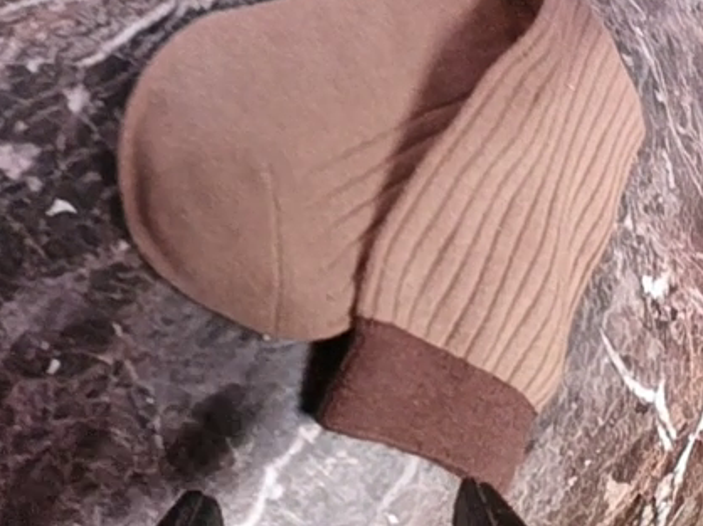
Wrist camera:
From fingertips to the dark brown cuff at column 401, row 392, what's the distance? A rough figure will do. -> 50 millimeters
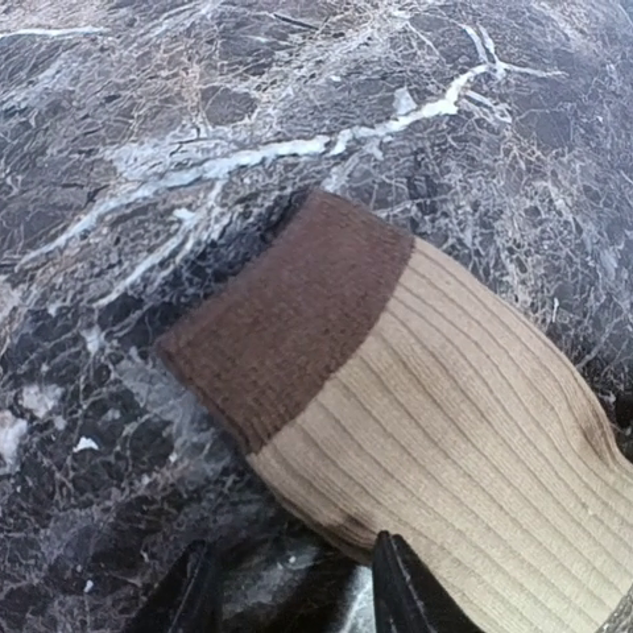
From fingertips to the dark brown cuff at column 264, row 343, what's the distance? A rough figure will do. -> 47 millimeters
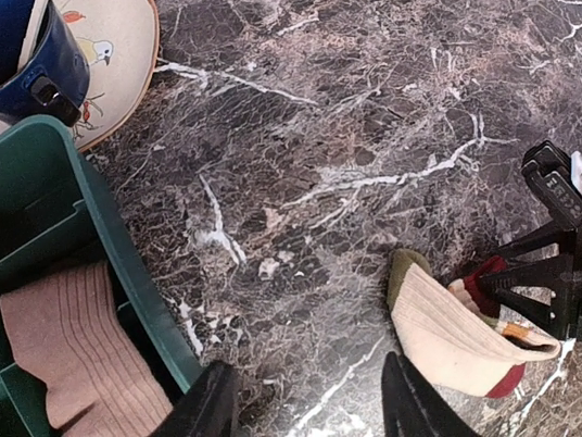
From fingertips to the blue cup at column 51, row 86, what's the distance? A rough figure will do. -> 204 millimeters
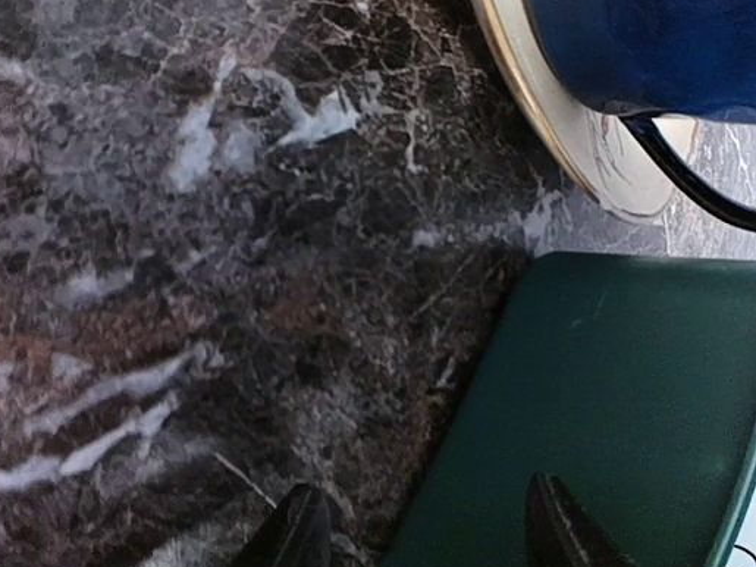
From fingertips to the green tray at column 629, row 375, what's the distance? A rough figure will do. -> 58 millimeters
